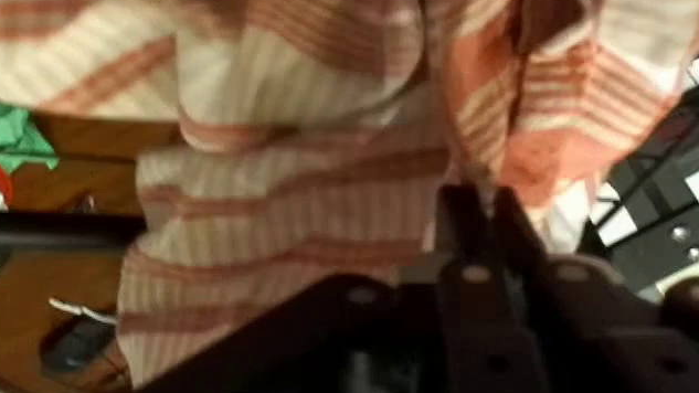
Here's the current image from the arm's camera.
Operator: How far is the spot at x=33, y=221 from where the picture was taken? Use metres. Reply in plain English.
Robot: From the lens, the spot at x=33, y=221 is about 0.283 metres away.
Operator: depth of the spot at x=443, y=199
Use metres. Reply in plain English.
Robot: The range from the camera to the spot at x=443, y=199 is 0.162 metres.
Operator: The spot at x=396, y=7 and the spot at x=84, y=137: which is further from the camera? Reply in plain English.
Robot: Of the two, the spot at x=396, y=7 and the spot at x=84, y=137, the farther is the spot at x=84, y=137.
